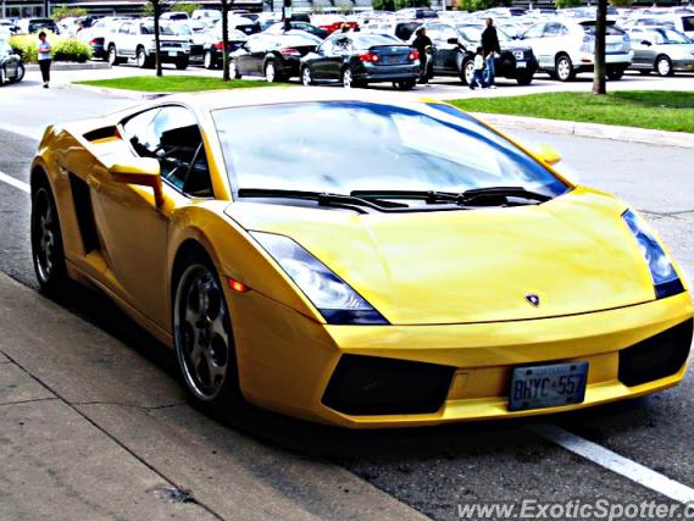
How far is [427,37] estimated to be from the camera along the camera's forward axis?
33.5m

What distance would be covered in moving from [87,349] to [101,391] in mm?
795

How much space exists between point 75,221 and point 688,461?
3638mm

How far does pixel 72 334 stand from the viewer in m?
6.70

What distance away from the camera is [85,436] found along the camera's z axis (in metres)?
4.96

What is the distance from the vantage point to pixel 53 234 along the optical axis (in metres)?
7.39

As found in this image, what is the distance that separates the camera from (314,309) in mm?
4518

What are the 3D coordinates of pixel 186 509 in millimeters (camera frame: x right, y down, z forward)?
(-520, 803, 4215)

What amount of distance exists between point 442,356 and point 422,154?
159 cm

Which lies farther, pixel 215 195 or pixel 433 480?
pixel 215 195

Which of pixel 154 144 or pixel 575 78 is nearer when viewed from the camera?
pixel 154 144

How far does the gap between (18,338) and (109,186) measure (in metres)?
0.94

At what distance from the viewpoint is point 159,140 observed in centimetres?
632

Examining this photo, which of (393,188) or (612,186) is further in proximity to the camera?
(612,186)

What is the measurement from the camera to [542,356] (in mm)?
4532

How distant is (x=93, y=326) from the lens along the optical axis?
6895 mm

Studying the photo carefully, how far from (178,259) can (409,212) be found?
0.98 metres

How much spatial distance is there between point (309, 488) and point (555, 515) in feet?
2.75

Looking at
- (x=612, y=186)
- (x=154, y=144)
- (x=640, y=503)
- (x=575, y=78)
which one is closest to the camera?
(x=640, y=503)

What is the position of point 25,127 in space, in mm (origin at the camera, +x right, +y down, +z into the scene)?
(-4980, -2057, 20175)

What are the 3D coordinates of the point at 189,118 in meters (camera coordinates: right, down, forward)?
(-0.73, -0.65, 6.03)

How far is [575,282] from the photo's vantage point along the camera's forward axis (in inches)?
189

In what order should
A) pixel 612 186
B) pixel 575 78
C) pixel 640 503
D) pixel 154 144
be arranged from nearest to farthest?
pixel 640 503
pixel 154 144
pixel 612 186
pixel 575 78
